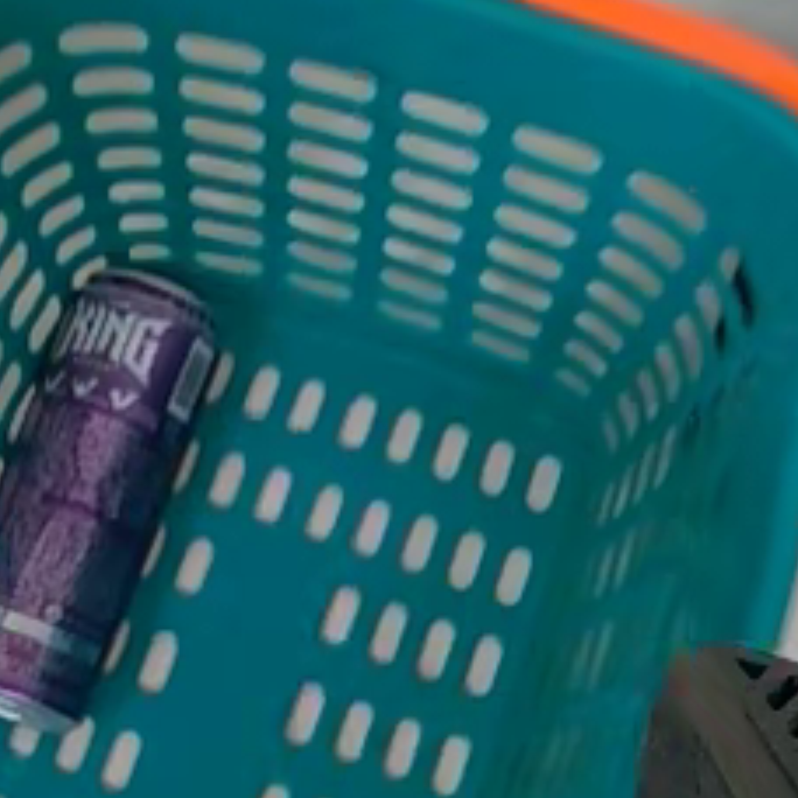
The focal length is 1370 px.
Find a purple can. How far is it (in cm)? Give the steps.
Location: (43, 600)
Edge pixels: (9, 469), (152, 526)
Size in the image = sqrt((152 - 9)^2 + (526 - 469)^2) = 154 px
Physical size: about 5.2 cm
Depth = focal length * physical size / size in the image = 1370 * 5.2 / 154 = 46.3 cm
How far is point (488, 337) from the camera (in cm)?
48.0
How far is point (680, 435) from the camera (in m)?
0.39
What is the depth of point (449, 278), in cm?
45.8
